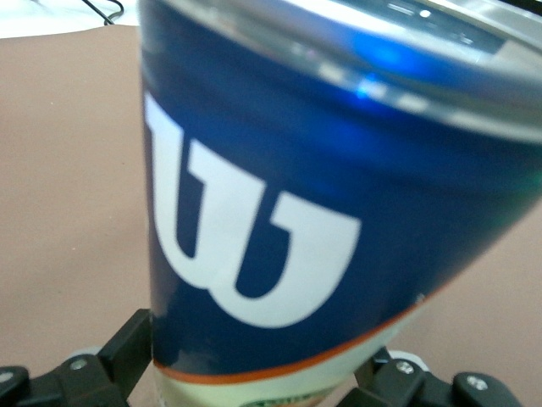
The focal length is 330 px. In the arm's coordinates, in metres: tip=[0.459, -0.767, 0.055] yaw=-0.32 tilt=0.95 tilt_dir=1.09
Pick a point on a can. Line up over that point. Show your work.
Can: at (279, 213)
Spot straight below the gripper: (253, 331)
Offset right in the picture ≈ -0.007 m (measured parallel to the ground, though from here the point appears right of the landing spot)
Offset up in the picture ≈ -0.017 m (measured parallel to the ground, though from here the point appears above the landing spot)
Picture right, in the arm's axes = (cos(yaw), sin(yaw)) = (cos(-0.32), sin(-0.32)) = (0.949, -0.315)
Picture up, in the arm's axes = (-sin(yaw), cos(yaw)) = (0.315, 0.949)
Move = offset right × picture right + offset up × picture up = -0.007 × (0.949, -0.315) + (-0.017) × (0.315, 0.949) = (-0.012, -0.014) m
New position = tip + move = (0.459, -0.767) + (-0.012, -0.014) = (0.447, -0.781) m
Length of the move = √((-0.012)² + (-0.014)²) = 0.018 m
Lined up to begin with (within 0.02 m)? 0.018 < 0.02, so yes
